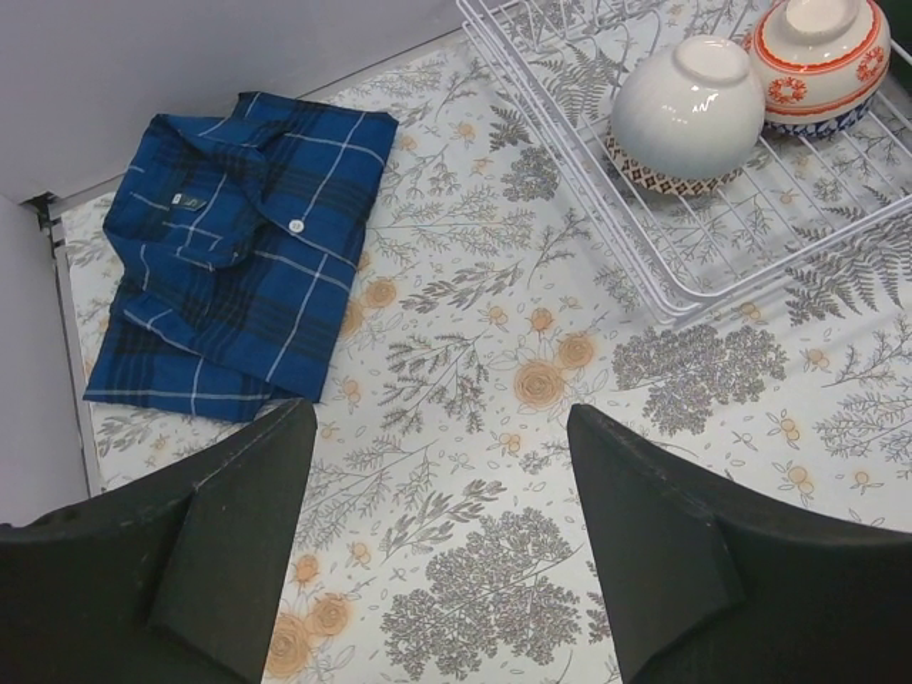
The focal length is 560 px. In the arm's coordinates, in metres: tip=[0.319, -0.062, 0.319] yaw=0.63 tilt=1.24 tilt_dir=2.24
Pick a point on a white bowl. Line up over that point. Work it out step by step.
White bowl: at (688, 107)
Going straight down, the gripper lands at: (492, 507)
Error right in the picture ≈ 0.158 m
Error up in the picture ≈ 0.272 m
Picture right, in the arm's axes = (cos(yaw), sin(yaw)) = (cos(0.63), sin(0.63)) = (0.808, 0.589)
Picture up, in the arm's axes = (-sin(yaw), cos(yaw)) = (-0.589, 0.808)
Move = error right × picture right + error up × picture up = 0.158 × (0.808, 0.589) + 0.272 × (-0.589, 0.808) = (-0.033, 0.313) m
Target = tip + move = (0.319, -0.062) + (-0.033, 0.313) = (0.286, 0.251) m
Length of the move = √((-0.033)² + 0.313²) = 0.315 m
Lined up before moving (within 0.02 m)? 0.315 ≥ 0.02, so no
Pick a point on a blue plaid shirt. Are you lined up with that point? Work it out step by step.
Blue plaid shirt: at (235, 221)
Going straight down, the gripper lands at: (492, 507)
Error right in the picture ≈ -0.221 m
Error up in the picture ≈ 0.247 m
Picture right, in the arm's axes = (cos(yaw), sin(yaw)) = (cos(0.63), sin(0.63)) = (0.808, 0.589)
Picture up, in the arm's axes = (-sin(yaw), cos(yaw)) = (-0.589, 0.808)
Move = error right × picture right + error up × picture up = -0.221 × (0.808, 0.589) + 0.247 × (-0.589, 0.808) = (-0.324, 0.069) m
Target = tip + move = (0.319, -0.062) + (-0.324, 0.069) = (-0.005, 0.007) m
Length of the move = √((-0.324)² + 0.069²) = 0.331 m
Lined up (within 0.02 m)? 0.331 ≥ 0.02, so no
